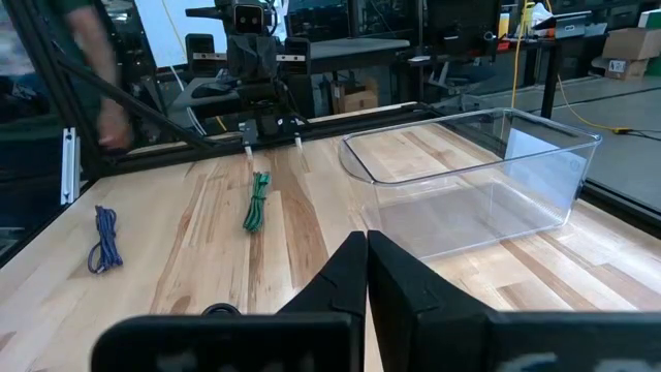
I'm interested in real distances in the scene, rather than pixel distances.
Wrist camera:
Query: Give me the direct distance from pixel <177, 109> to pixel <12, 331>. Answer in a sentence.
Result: From pixel <177, 109> to pixel <12, 331> it is 32.5 inches.
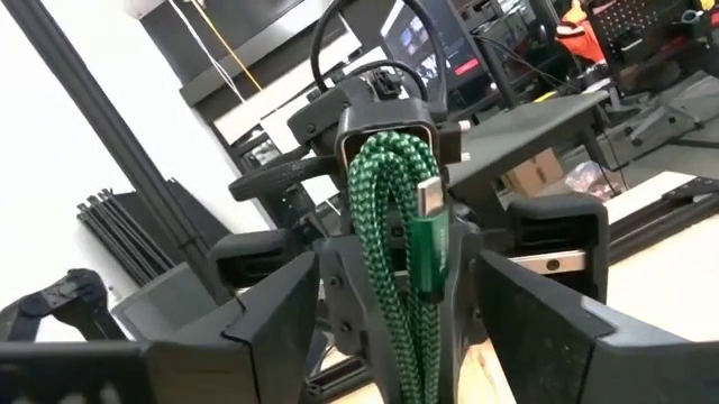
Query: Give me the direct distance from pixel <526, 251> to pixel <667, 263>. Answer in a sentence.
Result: From pixel <526, 251> to pixel <667, 263> it is 18.3 inches.
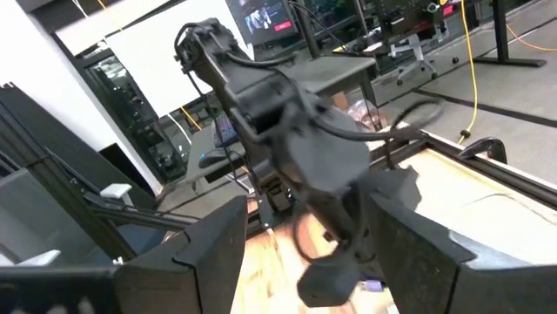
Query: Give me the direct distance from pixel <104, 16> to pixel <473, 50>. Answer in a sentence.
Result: From pixel <104, 16> to pixel <473, 50> it is 165.4 inches.
